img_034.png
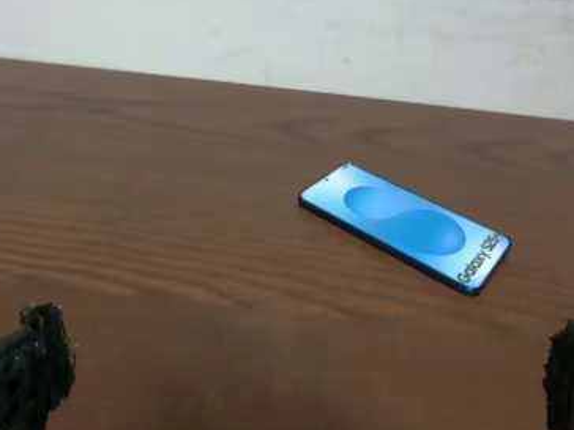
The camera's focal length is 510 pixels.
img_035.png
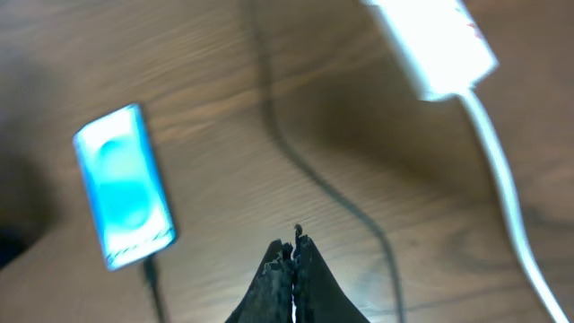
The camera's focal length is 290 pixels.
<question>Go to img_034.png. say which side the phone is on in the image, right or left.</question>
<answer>Right</answer>
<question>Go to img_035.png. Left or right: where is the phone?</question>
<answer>Left</answer>
